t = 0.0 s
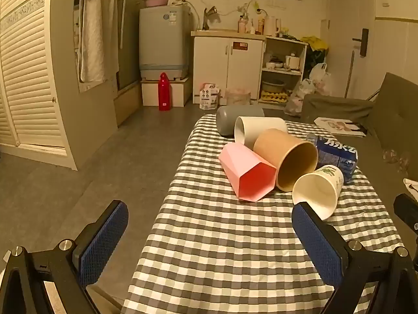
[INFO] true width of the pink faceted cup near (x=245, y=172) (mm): 58
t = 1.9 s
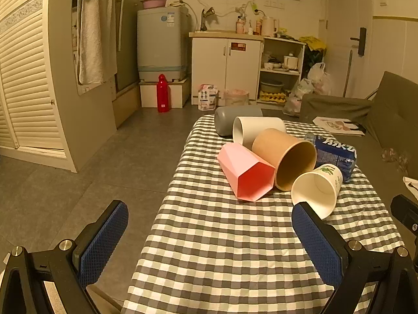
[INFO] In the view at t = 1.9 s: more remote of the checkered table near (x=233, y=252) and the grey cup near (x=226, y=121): grey cup
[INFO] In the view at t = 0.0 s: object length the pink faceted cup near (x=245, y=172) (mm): 100
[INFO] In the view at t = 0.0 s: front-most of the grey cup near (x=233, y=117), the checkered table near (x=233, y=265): checkered table
